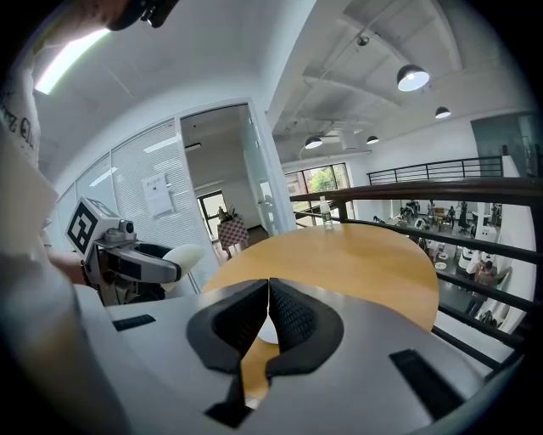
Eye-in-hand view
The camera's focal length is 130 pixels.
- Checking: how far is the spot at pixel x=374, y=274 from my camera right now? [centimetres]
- It's roughly 32.3cm from the lens.
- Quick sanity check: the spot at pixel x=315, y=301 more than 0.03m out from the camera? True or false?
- True
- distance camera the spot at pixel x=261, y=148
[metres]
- 1.449m, roughly.
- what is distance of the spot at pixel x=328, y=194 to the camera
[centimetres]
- 97.9cm.
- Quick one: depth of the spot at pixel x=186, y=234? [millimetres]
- 1296mm.
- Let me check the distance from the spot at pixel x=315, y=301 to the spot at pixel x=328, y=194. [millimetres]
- That's roughly 1036mm.
